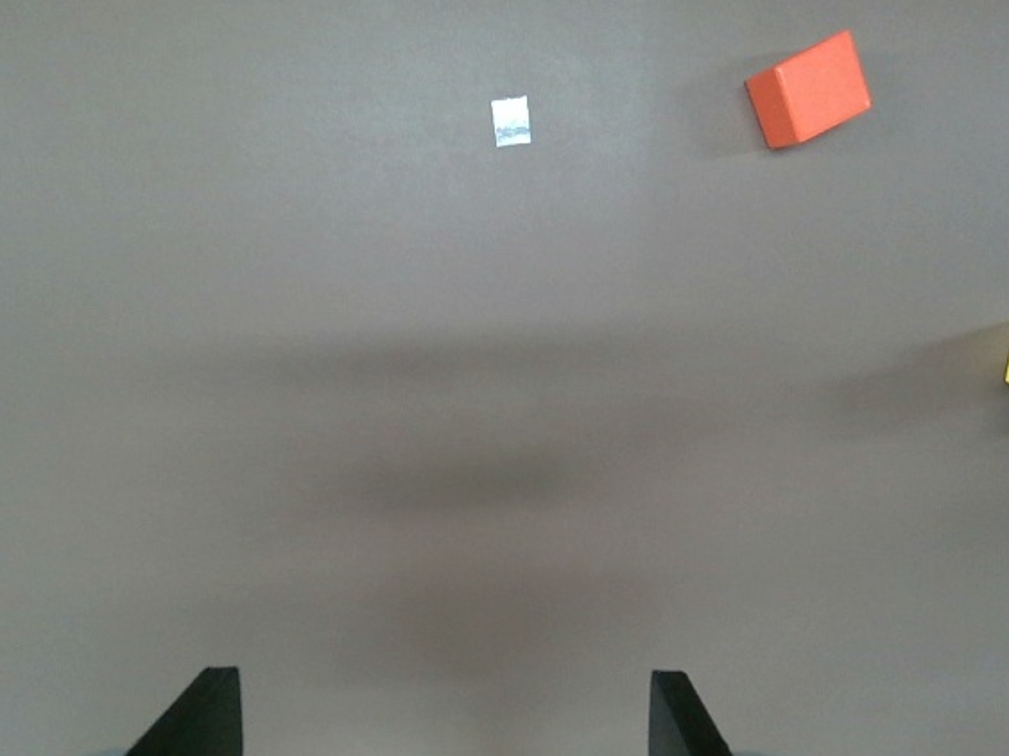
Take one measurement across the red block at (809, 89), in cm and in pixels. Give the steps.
Physical size ≈ 4.9 cm
Opposite edges: (793, 56), (829, 128)
Apparent size = √((829 - 793)² + (128 - 56)²) = 80 px
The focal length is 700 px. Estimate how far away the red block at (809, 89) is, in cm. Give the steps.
Depth = focal length × physical size / apparent size = 700 × 4.9 / 80 = 42.9 cm
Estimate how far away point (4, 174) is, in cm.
46.8
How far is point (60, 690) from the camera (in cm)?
58.6
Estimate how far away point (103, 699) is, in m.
0.590
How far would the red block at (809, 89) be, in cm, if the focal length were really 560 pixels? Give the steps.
Depth = focal length × physical size / apparent size = 560 × 4.9 / 80 = 34.3 cm
